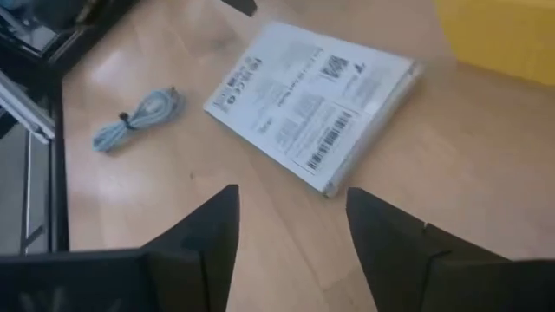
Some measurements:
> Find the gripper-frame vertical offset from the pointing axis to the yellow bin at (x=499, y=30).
6.4 cm up
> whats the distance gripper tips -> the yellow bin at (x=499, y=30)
10.2 cm
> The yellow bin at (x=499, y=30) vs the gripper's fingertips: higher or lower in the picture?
higher
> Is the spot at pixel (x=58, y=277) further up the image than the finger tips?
no
